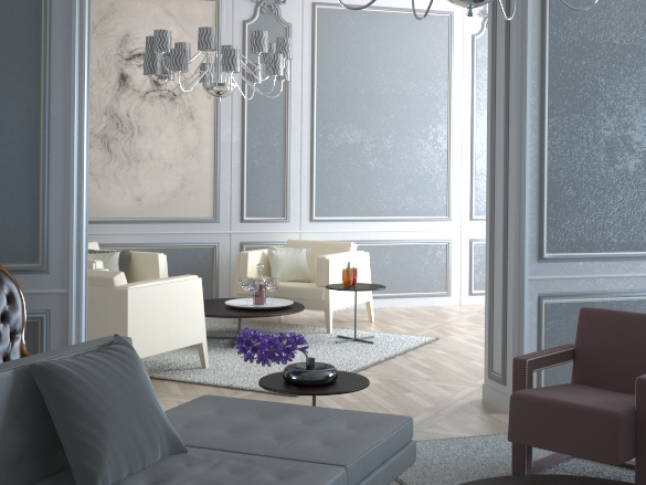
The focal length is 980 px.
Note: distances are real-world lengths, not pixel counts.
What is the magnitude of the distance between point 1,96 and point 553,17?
2591mm

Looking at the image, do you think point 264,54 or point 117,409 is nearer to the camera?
point 117,409

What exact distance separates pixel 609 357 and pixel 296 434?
4.86 ft

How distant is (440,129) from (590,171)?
3.73 m

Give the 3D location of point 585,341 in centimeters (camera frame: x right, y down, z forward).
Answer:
(107, 40, 397)

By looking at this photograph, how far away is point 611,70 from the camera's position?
4.82 metres

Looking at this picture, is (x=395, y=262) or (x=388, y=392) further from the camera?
(x=395, y=262)

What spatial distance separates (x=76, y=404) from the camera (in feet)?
8.34

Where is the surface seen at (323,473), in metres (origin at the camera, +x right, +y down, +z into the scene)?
(0.00, 0.61, 2.66)

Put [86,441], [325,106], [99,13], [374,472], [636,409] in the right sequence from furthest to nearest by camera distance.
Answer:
[325,106] → [99,13] → [636,409] → [374,472] → [86,441]

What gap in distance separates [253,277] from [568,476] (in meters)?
4.62

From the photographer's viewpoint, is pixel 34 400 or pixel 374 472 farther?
pixel 374 472

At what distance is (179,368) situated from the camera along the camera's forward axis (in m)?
5.83

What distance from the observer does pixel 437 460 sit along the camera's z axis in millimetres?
4020

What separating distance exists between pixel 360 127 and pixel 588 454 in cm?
518

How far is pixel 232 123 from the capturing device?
798cm

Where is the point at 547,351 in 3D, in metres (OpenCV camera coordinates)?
(0.89, 0.43, 3.90)

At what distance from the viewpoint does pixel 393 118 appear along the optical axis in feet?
27.4

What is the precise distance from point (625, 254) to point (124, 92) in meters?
4.36

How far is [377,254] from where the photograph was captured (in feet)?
27.6

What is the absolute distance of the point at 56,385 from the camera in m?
2.54

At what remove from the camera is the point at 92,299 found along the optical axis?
5.34 meters

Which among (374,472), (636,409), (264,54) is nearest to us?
(374,472)
